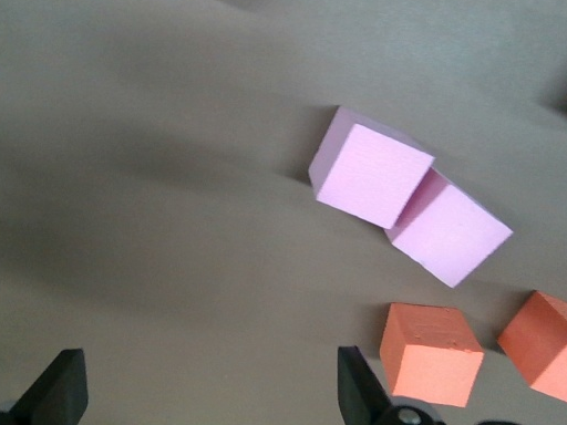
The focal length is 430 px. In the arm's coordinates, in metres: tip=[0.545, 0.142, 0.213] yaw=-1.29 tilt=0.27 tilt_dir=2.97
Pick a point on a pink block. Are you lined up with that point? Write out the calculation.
Pink block: at (367, 168)
Where the gripper would land: (254, 179)
Gap right in the picture ≈ 0.080 m
Gap up in the picture ≈ 0.030 m
Picture right, in the arm's axes = (cos(yaw), sin(yaw)) = (cos(-1.29), sin(-1.29)) = (0.277, -0.961)
Picture up, in the arm's axes = (-sin(yaw), cos(yaw)) = (0.961, 0.277)
Move = gap right × picture right + gap up × picture up = 0.080 × (0.277, -0.961) + 0.030 × (0.961, 0.277) = (0.051, -0.069) m
Goal = tip + move = (0.545, 0.142) + (0.051, -0.069) = (0.596, 0.073) m
Distance to move = √(0.051² + (-0.069)²) = 0.086 m
Lined up (within 0.02 m)? 0.086 ≥ 0.02, so no
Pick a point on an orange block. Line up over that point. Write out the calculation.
Orange block: at (431, 350)
Where the gripper would land: (254, 179)
Gap right in the picture ≈ 0.147 m
Gap up in the picture ≈ -0.123 m
Picture right, in the arm's axes = (cos(yaw), sin(yaw)) = (cos(-1.29), sin(-1.29)) = (0.277, -0.961)
Picture up, in the arm's axes = (-sin(yaw), cos(yaw)) = (0.961, 0.277)
Move = gap right × picture right + gap up × picture up = 0.147 × (0.277, -0.961) + (-0.123) × (0.961, 0.277) = (-0.077, -0.175) m
Goal = tip + move = (0.545, 0.142) + (-0.077, -0.175) = (0.468, -0.033) m
Distance to move = √((-0.077)² + (-0.175)²) = 0.191 m
Lined up to begin with (within 0.02 m)? 0.191 ≥ 0.02, so no
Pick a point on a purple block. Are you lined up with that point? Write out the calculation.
Purple block: at (445, 231)
Where the gripper would land: (254, 179)
Gap right in the picture ≈ 0.141 m
Gap up in the picture ≈ -0.018 m
Picture right, in the arm's axes = (cos(yaw), sin(yaw)) = (cos(-1.29), sin(-1.29)) = (0.277, -0.961)
Picture up, in the arm's axes = (-sin(yaw), cos(yaw)) = (0.961, 0.277)
Move = gap right × picture right + gap up × picture up = 0.141 × (0.277, -0.961) + (-0.018) × (0.961, 0.277) = (0.022, -0.140) m
Goal = tip + move = (0.545, 0.142) + (0.022, -0.140) = (0.567, 0.002) m
Distance to move = √(0.022² + (-0.140)²) = 0.142 m
Lined up (within 0.02 m)? 0.142 ≥ 0.02, so no
